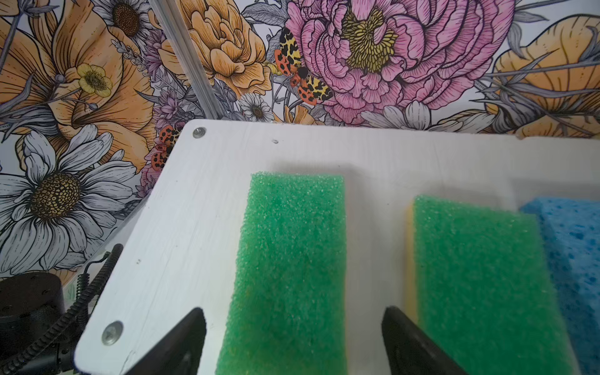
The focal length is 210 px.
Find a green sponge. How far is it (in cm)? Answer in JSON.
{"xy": [286, 324], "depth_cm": 11.1}
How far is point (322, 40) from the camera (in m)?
0.39
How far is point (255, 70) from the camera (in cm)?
53.1
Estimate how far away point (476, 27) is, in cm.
27.9
